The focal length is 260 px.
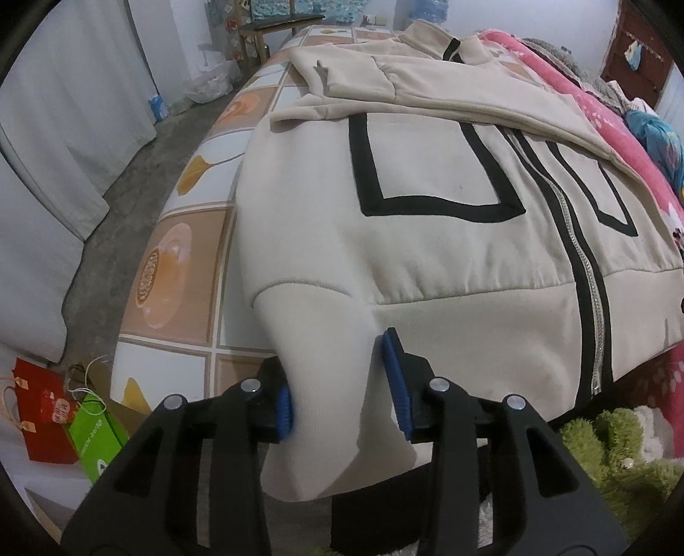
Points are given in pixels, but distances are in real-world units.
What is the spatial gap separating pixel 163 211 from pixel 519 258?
27.0cm

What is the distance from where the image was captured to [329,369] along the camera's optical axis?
0.105 metres

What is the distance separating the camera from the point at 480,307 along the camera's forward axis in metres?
0.128

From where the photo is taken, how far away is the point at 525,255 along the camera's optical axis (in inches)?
5.60

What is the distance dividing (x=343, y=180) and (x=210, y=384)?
14.9 centimetres

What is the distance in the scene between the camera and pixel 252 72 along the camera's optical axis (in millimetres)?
1300

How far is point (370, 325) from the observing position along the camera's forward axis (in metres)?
0.125

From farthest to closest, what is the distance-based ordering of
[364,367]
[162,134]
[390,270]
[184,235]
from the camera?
1. [162,134]
2. [184,235]
3. [390,270]
4. [364,367]

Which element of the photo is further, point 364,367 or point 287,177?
point 287,177

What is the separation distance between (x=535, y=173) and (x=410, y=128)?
0.120 m

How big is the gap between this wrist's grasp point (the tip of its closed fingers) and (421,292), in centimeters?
4.7

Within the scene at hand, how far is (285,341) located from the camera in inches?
4.01

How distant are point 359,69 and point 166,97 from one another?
1.732 meters

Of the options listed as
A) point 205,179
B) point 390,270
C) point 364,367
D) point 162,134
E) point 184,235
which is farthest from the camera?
point 162,134

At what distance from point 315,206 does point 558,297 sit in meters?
0.166

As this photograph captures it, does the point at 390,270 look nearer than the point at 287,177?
Yes

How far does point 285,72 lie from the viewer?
27.3 centimetres

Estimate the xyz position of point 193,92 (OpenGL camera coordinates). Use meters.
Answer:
(-0.898, 1.073, -1.097)

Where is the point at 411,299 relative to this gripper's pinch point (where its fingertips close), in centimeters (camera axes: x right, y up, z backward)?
(3.5, 2.1, -0.1)

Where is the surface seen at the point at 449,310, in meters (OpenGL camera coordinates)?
(0.054, -0.019, -0.127)

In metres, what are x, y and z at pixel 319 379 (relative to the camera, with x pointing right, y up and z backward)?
(-0.010, -0.043, -0.101)

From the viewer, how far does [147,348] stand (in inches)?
4.93

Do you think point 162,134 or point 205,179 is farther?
point 162,134

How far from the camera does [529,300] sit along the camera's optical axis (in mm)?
128

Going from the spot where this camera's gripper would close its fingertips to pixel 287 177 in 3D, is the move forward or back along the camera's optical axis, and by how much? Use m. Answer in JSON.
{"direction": "forward", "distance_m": 0.032}

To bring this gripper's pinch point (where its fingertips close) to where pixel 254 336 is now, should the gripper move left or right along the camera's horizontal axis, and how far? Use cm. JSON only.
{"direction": "left", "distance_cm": 4.7}

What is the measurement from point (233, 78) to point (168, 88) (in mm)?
451
